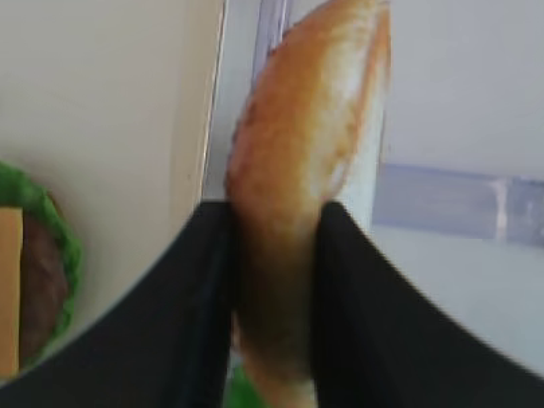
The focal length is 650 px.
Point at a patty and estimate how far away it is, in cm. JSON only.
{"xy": [44, 286], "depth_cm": 33.2}
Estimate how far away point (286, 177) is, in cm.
11.0
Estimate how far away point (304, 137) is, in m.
0.111
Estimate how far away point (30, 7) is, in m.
0.380
